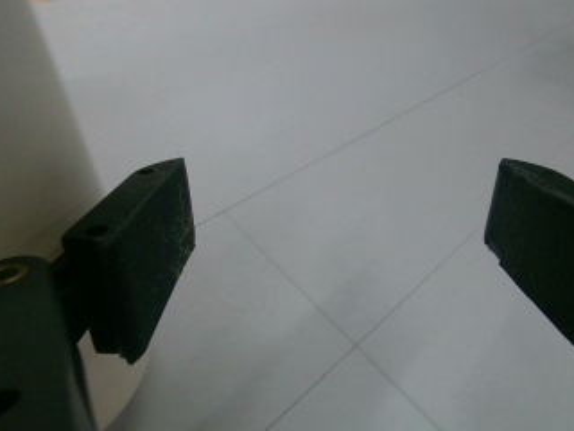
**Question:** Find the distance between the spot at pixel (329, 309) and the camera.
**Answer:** It's about 16.6 cm away.

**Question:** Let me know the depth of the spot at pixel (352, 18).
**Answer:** Around 37.5 cm.

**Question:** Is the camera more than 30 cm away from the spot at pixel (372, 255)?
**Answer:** no

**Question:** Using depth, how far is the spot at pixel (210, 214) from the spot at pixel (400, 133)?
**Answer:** About 13.8 cm, straight-line.

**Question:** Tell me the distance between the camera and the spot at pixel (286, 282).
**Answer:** It's about 17.4 cm away.

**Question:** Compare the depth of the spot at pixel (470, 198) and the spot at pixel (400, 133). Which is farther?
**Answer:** That would be the spot at pixel (400, 133).

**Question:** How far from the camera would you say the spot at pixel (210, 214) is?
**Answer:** Estimated at 19.9 cm.

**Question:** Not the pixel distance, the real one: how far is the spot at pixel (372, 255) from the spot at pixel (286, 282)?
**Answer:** Somewhere around 4.4 cm.

